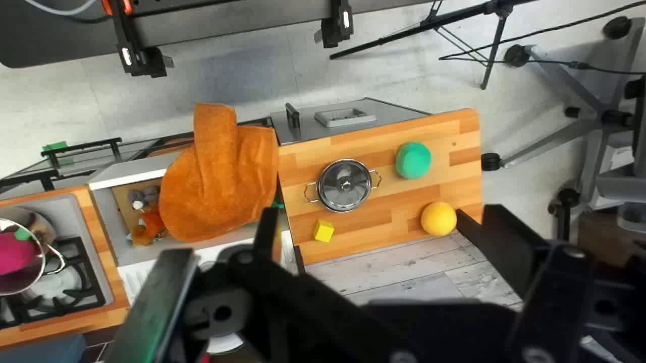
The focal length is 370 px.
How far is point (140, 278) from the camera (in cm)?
68.6
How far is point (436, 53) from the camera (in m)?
1.325
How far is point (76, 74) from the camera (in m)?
1.131
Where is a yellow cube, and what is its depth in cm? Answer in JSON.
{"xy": [323, 231], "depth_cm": 70.4}
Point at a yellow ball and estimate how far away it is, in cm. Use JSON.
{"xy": [438, 219], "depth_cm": 72.2}
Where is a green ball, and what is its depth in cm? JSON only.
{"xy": [413, 161], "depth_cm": 68.3}
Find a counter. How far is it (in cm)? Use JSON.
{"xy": [454, 189], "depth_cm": 74.0}
